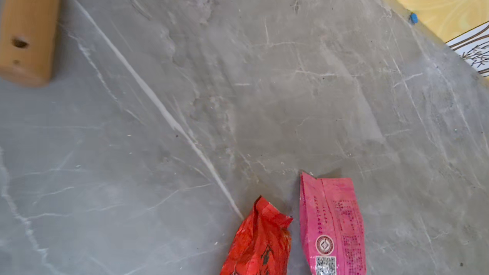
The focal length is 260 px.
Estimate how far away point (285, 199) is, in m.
0.238
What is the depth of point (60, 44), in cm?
16.7
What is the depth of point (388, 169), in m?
0.305
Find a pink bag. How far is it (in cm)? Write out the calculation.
Pixel: (332, 224)
Edge pixels: (307, 260), (365, 260)
Size in the image = 365 - 307 = 58 px
Real size ≈ 5.0 cm
Distance from the camera = focal length · real size / size in the image = 260 · 5.0 / 58 = 22.4 cm
